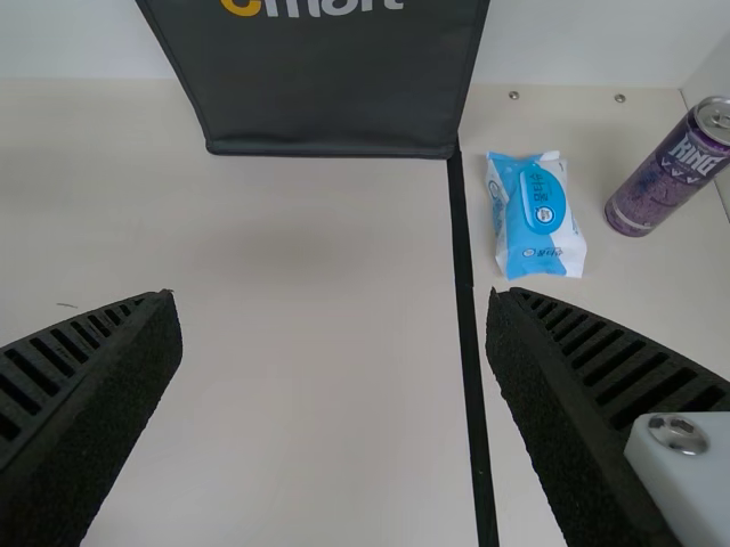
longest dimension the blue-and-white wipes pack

12.6 cm.

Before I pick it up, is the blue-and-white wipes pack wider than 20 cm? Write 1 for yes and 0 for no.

0

